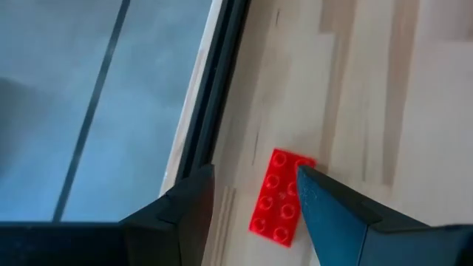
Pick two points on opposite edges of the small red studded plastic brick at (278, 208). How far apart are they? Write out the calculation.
True size ≈ 6.2 cm
Opposite edges: (269, 239), (295, 153)
Size in the image = √((295 − 269)² + (239 − 153)²) = 90 px
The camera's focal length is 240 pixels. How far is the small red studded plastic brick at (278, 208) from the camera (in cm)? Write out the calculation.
Depth = focal length × true size ÷ size in the image = 240 × 6.2 ÷ 90 = 16.5 cm
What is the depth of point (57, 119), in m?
1.627
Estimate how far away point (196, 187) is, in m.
0.081
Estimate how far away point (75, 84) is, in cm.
164.0
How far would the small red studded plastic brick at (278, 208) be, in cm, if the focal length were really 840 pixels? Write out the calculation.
Depth = focal length × true size ÷ size in the image = 840 × 6.2 ÷ 90 = 57.9 cm
